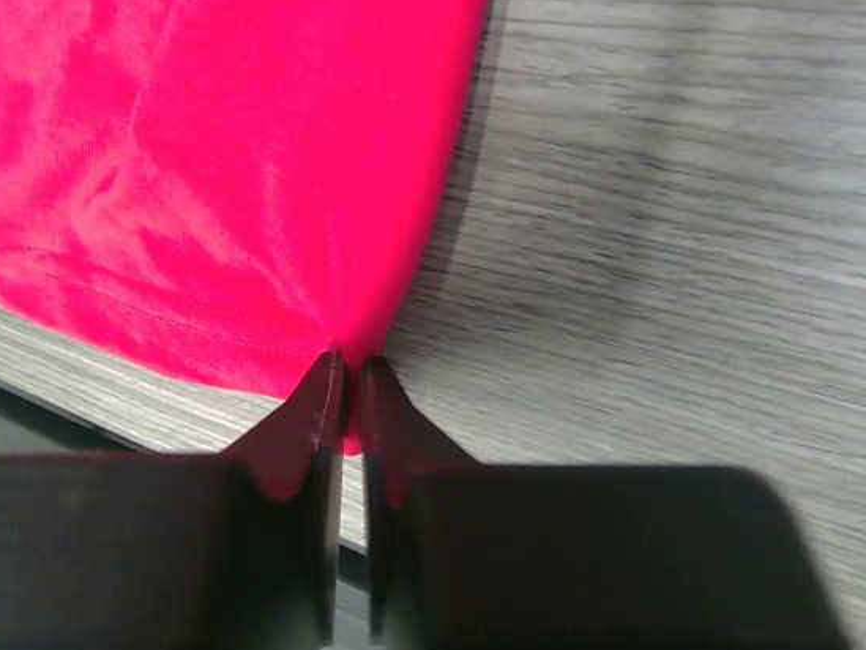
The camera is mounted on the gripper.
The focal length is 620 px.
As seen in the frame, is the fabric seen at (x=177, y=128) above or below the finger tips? above
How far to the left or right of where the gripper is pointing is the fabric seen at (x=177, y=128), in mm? left: 40 mm
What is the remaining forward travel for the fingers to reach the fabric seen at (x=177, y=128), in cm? 3.9 cm
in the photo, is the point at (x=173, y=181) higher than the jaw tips yes
